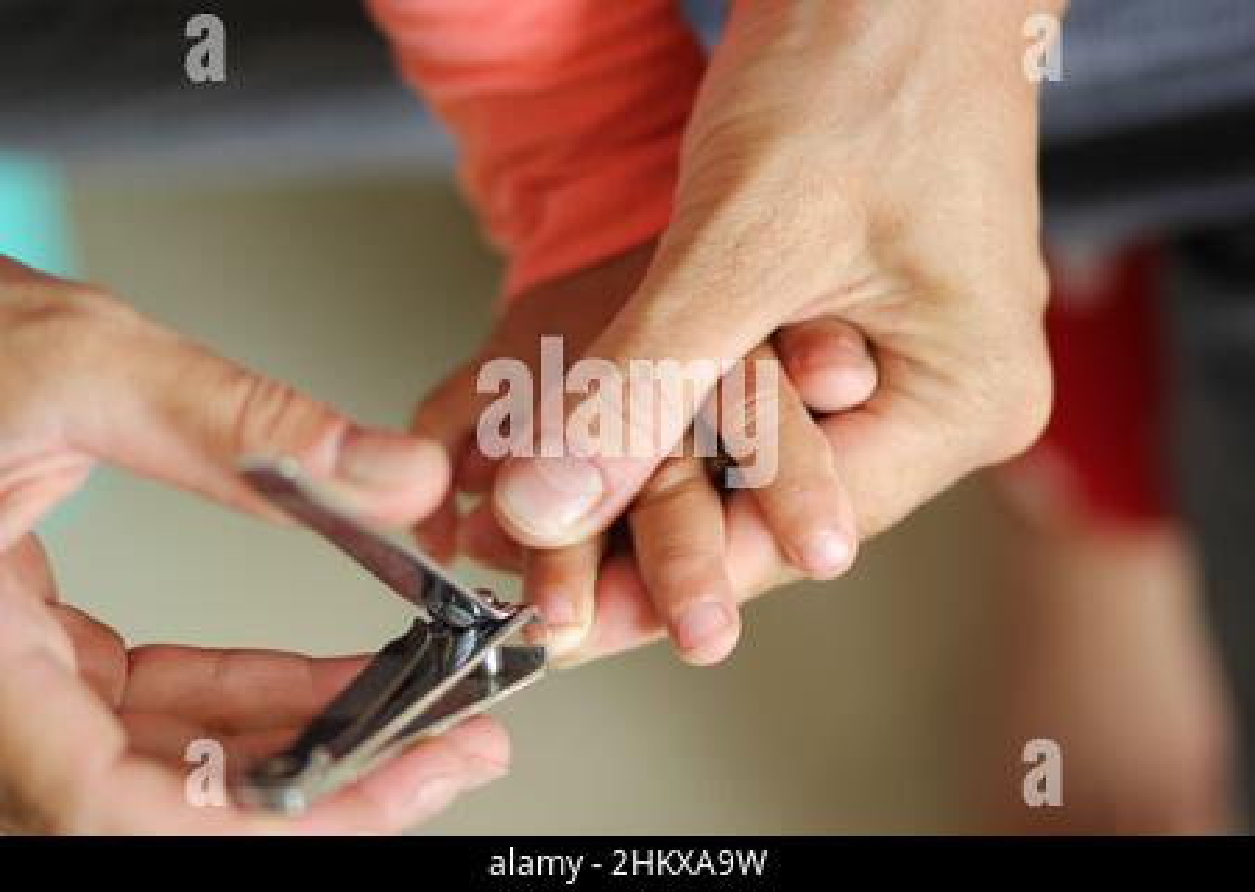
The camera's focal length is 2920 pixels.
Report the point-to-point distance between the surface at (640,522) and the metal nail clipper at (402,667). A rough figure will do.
2in
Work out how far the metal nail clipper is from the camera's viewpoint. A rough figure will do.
18in
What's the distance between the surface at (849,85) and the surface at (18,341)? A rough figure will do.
6in
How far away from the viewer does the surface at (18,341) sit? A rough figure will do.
17in
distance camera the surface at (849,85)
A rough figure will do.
19in
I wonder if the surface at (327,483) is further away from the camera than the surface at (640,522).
nope
